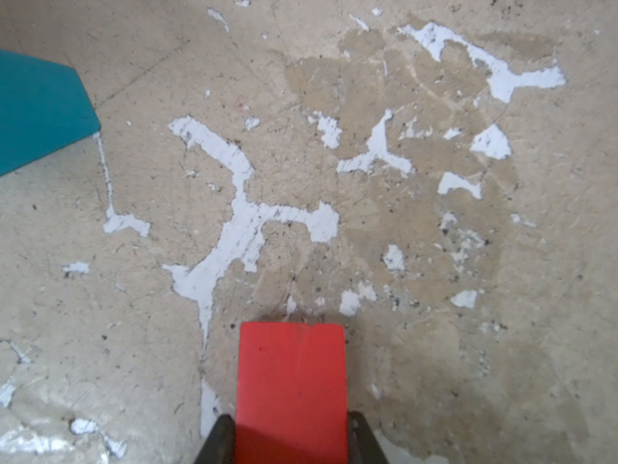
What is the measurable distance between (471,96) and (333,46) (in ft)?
0.193

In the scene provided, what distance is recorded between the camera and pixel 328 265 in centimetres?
11.7

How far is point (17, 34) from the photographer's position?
5.08 inches

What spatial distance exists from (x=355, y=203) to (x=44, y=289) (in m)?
0.107

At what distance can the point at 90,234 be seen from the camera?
0.110 metres

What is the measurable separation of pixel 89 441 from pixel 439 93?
0.544 ft

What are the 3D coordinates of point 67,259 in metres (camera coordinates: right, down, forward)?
(-0.080, 0.008, 0.107)

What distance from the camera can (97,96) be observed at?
125 mm

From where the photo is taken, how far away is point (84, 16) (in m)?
0.135

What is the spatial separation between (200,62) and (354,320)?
10.9cm

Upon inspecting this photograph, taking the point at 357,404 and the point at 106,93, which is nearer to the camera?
the point at 357,404

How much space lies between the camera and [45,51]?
128 millimetres

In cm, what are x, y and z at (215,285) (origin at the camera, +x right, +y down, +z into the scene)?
(-3.1, 1.7, 11.1)

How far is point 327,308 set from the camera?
113mm

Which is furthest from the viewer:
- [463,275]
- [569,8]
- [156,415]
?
[569,8]

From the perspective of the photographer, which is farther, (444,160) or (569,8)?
(569,8)

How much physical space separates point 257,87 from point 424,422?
0.407 feet

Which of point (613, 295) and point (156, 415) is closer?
point (156, 415)

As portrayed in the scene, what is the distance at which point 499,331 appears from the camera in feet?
0.384

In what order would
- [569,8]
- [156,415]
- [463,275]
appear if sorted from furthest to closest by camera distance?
[569,8], [463,275], [156,415]

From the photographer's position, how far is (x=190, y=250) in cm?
11.3

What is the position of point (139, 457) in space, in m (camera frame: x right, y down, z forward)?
(-0.049, 0.061, 0.094)

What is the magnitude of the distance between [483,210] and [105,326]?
0.442 feet
